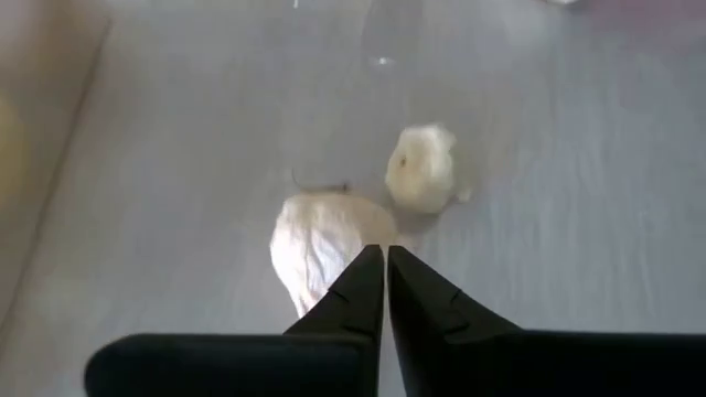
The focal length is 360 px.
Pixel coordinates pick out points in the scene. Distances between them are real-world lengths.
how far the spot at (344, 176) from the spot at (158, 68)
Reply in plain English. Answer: They're about 115 millimetres apart.
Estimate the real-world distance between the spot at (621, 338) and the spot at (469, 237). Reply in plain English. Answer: Just about 121 millimetres.
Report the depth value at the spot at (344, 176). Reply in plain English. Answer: The depth is 163 millimetres.
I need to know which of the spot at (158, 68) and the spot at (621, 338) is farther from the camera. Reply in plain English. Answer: The spot at (158, 68), it's more distant.
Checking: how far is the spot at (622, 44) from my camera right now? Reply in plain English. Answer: Maybe 196 millimetres.
